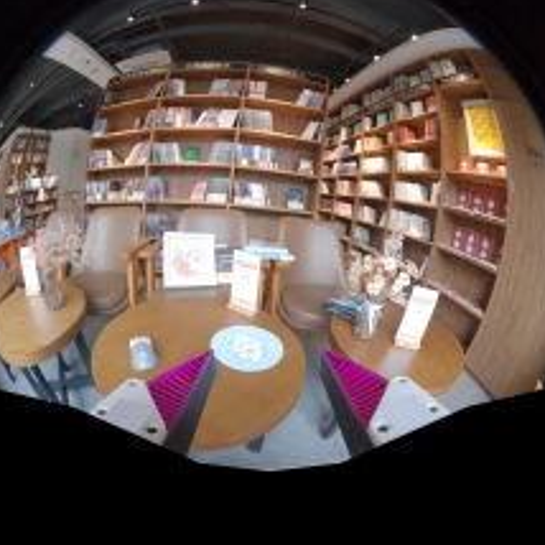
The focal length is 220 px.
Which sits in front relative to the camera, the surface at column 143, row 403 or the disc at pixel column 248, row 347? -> the surface at column 143, row 403
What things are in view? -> There are round tables, chairs, bookshelves full of books, dried flowers in vases, small signs, a framed picture, a computer mouse and a round blue mat.
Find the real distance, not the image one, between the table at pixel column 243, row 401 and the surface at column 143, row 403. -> 40.1cm
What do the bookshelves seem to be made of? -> They seem to be made of wood.
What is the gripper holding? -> Nothing
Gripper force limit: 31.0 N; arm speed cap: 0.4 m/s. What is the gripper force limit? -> The gripper force limit is 31.0 N.
